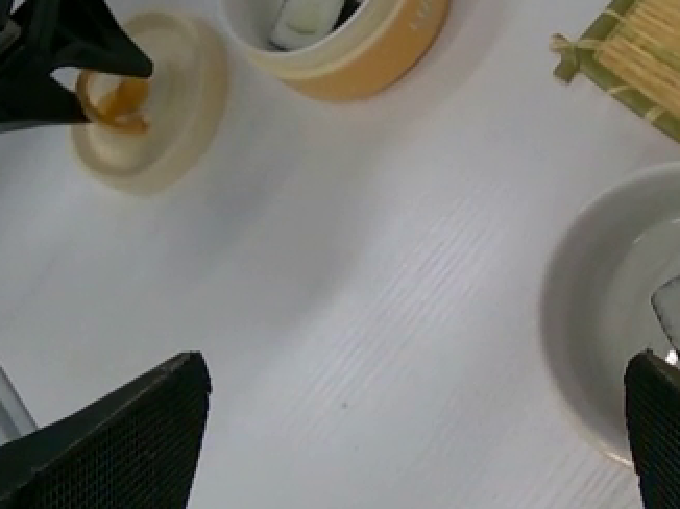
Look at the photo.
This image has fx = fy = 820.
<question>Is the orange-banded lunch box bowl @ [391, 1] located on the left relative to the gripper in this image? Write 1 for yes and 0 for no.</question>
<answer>1</answer>
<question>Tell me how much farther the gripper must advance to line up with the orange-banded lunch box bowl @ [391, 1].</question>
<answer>Approx. 10.1 inches.</answer>
